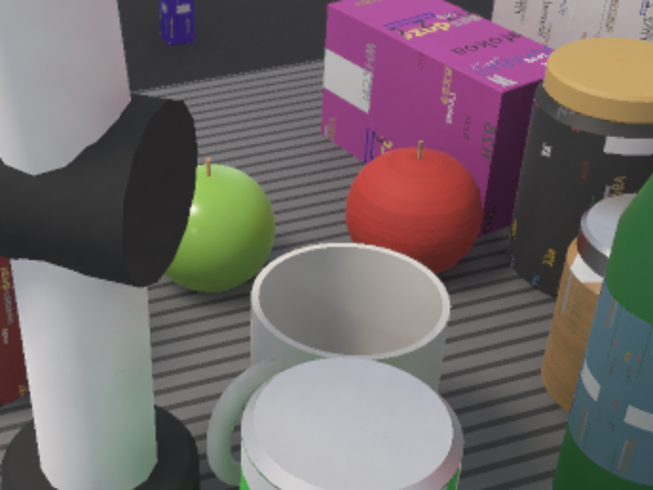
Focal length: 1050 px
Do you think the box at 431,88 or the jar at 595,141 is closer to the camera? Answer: the jar
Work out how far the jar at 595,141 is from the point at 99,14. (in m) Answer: 0.312 m
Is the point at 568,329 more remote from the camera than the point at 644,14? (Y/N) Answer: N
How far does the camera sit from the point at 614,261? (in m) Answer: 0.415 m
